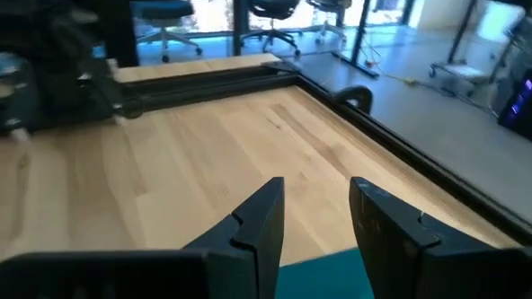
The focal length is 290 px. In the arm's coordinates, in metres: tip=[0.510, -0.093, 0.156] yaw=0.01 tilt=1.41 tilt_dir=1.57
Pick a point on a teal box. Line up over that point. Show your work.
Teal box: pixel (316, 277)
Going straight down, the gripper lands: below the picture
Offset right in the picture ≈ 0.009 m
Offset up in the picture ≈ 0.028 m
Picture right, in the arm's axes = (cos(yaw), sin(yaw)) = (cos(0.01), sin(0.01)) = (1.000, 0.010)
Picture up, in the arm's axes = (-sin(yaw), cos(yaw)) = (-0.010, 1.000)
Move = offset right * picture right + offset up * picture up = 0.009 * (1.000, 0.010) + 0.028 * (-0.010, 1.000) = (0.009, 0.028) m
Goal = tip + move = (0.510, -0.093) + (0.009, 0.028) = (0.519, -0.065) m
Distance to move = sqrt(0.009^2 + 0.028^2) = 0.029 m
Lined up to begin with (within 0.02 m)? 0.029 >= 0.02, so no
